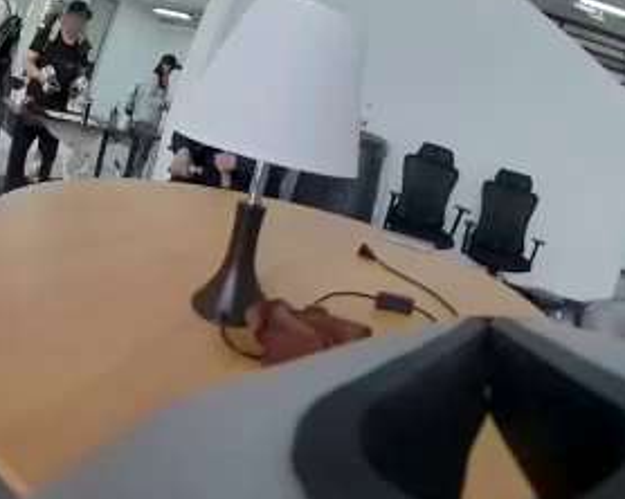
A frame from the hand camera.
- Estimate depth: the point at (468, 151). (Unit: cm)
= 252.2
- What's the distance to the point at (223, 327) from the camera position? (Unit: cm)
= 41.9
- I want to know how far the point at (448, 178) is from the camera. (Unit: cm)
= 251.9
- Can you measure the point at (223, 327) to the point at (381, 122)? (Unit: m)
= 2.657
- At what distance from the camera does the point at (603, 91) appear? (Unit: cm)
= 199.2
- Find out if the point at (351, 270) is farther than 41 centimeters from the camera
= yes
